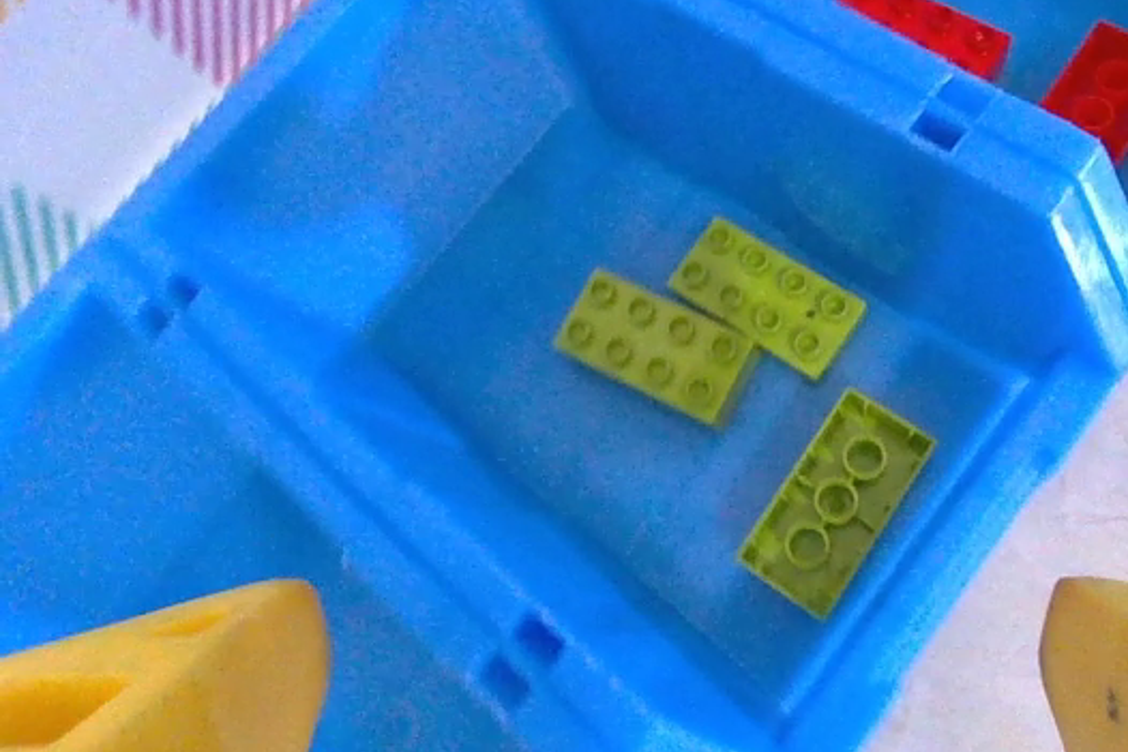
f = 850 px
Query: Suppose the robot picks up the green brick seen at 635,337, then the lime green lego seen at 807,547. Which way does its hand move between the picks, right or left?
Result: right
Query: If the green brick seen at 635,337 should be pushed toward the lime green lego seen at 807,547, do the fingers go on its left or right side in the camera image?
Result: left
